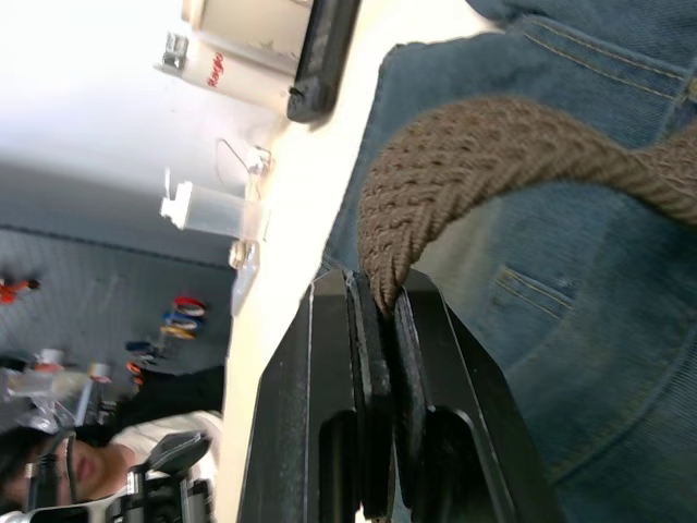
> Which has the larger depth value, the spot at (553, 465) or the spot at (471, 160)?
the spot at (553, 465)
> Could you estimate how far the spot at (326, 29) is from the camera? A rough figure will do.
~51 cm
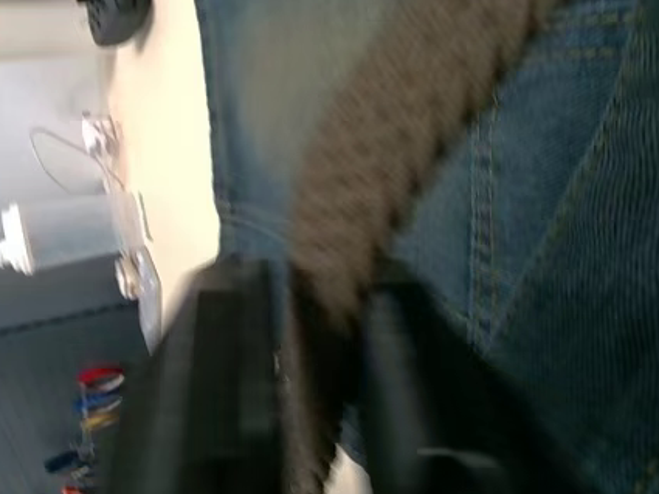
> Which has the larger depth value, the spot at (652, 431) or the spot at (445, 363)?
the spot at (652, 431)
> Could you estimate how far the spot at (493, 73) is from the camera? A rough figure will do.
~8 cm
